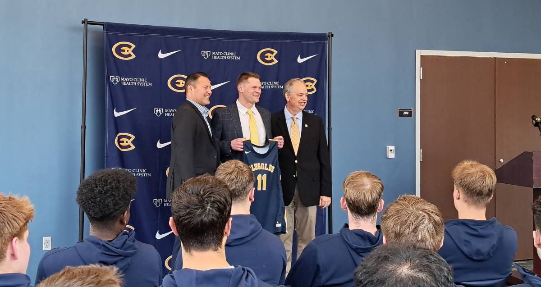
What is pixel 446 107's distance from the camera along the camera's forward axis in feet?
16.5

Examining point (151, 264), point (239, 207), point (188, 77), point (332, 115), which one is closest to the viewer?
point (151, 264)

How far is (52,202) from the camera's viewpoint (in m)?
4.02

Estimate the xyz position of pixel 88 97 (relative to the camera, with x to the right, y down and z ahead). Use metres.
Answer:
(-1.55, -0.39, 4.11)

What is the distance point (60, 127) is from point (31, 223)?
823 mm

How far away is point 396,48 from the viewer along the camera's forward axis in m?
4.92

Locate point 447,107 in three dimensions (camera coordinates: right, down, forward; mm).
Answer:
(1841, -370, 5023)

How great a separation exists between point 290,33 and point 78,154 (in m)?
2.16

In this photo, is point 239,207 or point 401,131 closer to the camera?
point 239,207

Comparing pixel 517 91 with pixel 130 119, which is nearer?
pixel 130 119

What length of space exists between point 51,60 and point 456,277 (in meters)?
3.49

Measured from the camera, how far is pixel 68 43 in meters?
4.07

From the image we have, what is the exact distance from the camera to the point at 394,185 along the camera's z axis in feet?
16.2

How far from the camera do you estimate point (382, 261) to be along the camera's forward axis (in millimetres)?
937

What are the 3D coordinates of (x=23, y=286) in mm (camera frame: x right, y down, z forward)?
(-707, 408, 1384)

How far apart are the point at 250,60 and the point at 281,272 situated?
2684 mm

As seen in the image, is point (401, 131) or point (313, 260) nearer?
point (313, 260)

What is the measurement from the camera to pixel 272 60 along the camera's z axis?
4480mm

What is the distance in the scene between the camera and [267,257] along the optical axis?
2018 mm

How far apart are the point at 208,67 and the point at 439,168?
2595 mm

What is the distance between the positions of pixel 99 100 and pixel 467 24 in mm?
3762

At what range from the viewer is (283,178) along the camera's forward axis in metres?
4.08

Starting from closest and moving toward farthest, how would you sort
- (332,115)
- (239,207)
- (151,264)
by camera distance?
1. (151,264)
2. (239,207)
3. (332,115)
